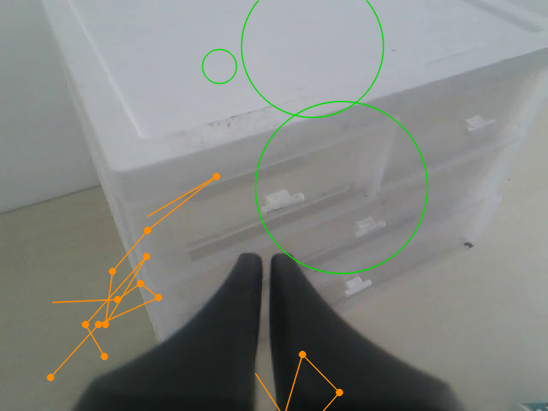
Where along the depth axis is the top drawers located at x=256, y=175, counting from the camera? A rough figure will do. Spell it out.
Twenty-six centimetres.
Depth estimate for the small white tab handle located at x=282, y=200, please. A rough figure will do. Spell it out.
Twenty-eight centimetres.
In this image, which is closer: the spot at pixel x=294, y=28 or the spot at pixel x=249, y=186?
The spot at pixel x=249, y=186.
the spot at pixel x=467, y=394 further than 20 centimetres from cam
Yes.
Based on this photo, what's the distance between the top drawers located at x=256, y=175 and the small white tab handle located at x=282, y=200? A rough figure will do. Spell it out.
Three centimetres.
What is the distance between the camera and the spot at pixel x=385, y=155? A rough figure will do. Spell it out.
Thirty centimetres.
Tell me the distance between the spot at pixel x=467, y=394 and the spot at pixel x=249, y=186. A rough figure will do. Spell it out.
Twenty-six centimetres.
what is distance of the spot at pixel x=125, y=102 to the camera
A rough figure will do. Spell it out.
Twenty-five centimetres.
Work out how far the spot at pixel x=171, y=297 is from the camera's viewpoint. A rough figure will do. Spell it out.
Twenty-eight centimetres.
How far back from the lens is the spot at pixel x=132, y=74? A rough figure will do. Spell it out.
Twenty-seven centimetres.
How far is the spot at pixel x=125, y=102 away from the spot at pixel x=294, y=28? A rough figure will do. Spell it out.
Fifteen centimetres.
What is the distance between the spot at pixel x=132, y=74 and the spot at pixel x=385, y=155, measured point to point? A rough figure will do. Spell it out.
Eighteen centimetres.
